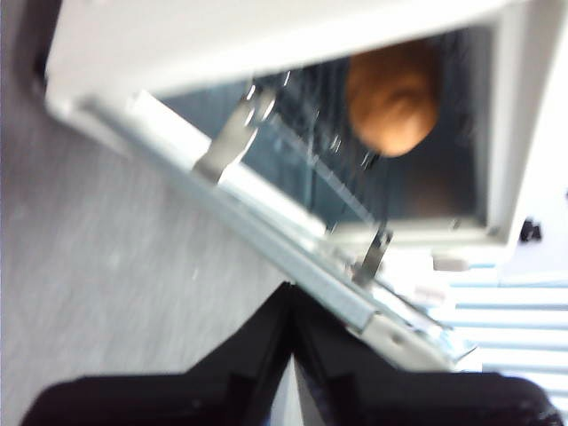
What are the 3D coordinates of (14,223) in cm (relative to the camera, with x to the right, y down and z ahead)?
(-12.3, 0.4, 18.1)

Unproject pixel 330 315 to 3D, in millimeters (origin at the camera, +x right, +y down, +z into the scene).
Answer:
(10, 26, 103)

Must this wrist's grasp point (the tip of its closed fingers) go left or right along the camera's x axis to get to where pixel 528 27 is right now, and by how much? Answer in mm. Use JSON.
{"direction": "right", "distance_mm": 62}

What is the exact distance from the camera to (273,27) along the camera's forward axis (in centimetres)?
11.2

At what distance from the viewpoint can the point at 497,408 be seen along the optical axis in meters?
0.051

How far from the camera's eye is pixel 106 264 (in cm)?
22.4

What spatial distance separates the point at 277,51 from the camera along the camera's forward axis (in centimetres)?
11.7

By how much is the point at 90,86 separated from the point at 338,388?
0.426ft

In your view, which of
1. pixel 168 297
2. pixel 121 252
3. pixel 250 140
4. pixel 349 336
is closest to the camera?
pixel 349 336

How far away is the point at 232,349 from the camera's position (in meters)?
0.088

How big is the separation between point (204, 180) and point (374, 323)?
6.2cm

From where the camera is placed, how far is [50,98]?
0.485 ft

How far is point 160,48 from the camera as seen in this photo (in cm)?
12.6

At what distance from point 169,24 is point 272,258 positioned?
0.258 ft

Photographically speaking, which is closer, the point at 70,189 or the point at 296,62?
the point at 296,62

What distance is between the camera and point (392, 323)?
0.089m

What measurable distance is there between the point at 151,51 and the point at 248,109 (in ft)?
0.115

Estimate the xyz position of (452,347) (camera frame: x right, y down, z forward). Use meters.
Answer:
(0.036, 0.030, 0.089)

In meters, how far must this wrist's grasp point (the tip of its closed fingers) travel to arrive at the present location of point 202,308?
0.189

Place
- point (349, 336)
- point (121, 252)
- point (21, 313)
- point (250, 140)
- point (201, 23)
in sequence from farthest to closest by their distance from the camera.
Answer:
point (121, 252) → point (21, 313) → point (250, 140) → point (201, 23) → point (349, 336)

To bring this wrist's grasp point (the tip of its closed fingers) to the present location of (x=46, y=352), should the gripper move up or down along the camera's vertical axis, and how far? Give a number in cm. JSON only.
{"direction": "down", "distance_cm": 3.6}

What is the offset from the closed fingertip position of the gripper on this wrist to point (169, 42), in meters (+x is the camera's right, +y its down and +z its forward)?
(-0.038, -0.082, 0.001)

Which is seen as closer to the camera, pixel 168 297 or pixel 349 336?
pixel 349 336

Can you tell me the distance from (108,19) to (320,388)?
0.129m

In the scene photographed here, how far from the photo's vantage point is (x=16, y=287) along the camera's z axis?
179 mm

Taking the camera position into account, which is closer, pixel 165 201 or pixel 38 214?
pixel 38 214

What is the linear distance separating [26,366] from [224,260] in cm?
16.4
